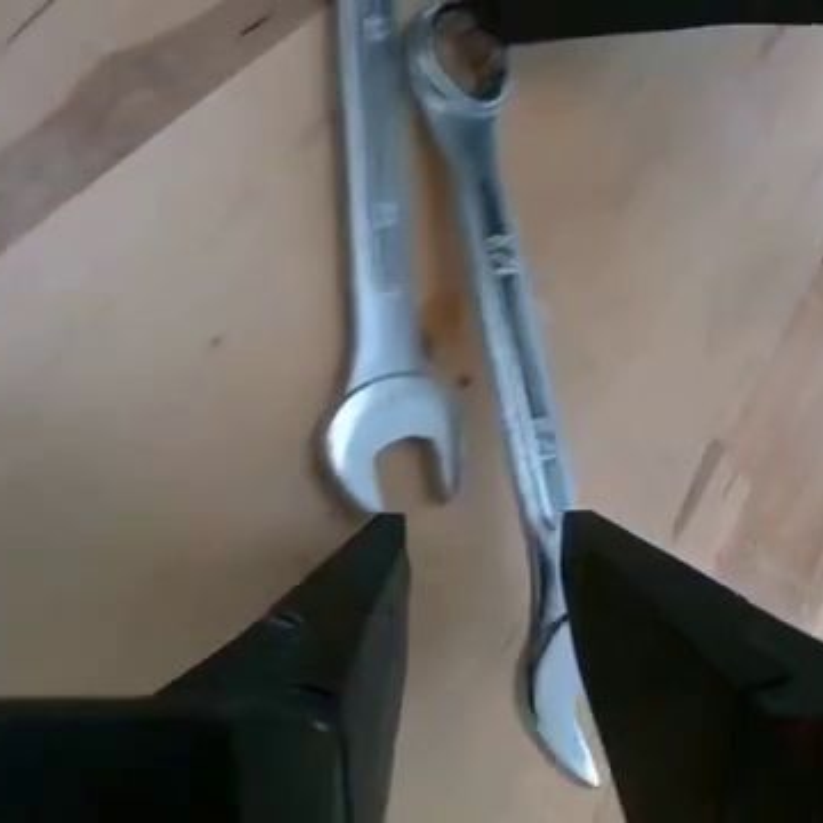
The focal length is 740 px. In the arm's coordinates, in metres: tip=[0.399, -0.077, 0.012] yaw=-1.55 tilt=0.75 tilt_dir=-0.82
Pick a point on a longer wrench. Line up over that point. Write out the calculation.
Longer wrench: pixel (506, 344)
Spot straight below the gripper: (428, 544)
Gap right in the picture ≈ 0.015 m
Gap up in the picture ≈ 0.035 m
Picture right, in the arm's axes = (cos(yaw), sin(yaw)) = (cos(-1.55), sin(-1.55)) = (0.021, -1.000)
Picture up, in the arm's axes = (-sin(yaw), cos(yaw)) = (1.000, 0.021)
Move = gap right · picture right + gap up · picture up = 0.015 · (0.021, -1.000) + 0.035 · (1.000, 0.021) = (0.035, -0.014) m
New position = tip + move = (0.399, -0.077) + (0.035, -0.014) = (0.434, -0.091) m
Distance to move = √(0.035² + (-0.014)²) = 0.038 m
Lined up already (within 0.02 m)? 0.038 ≥ 0.02, so no
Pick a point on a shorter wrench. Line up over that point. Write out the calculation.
Shorter wrench: pixel (369, 273)
Spot straight below the gripper: (428, 544)
Gap right in the picture ≈ -0.012 m
Gap up in the picture ≈ 0.043 m
Picture right, in the arm's axes = (cos(yaw), sin(yaw)) = (cos(-1.55), sin(-1.55)) = (0.021, -1.000)
Picture up, in the arm's axes = (-sin(yaw), cos(yaw)) = (1.000, 0.021)
Move = gap right · picture right + gap up · picture up = -0.012 · (0.021, -1.000) + 0.043 · (1.000, 0.021) = (0.043, 0.013) m
New position = tip + move = (0.399, -0.077) + (0.043, 0.013) = (0.442, -0.064) m
Distance to move = √(0.043² + 0.013²) = 0.045 m
Lined up already (within 0.02 m)? 0.045 ≥ 0.02, so no
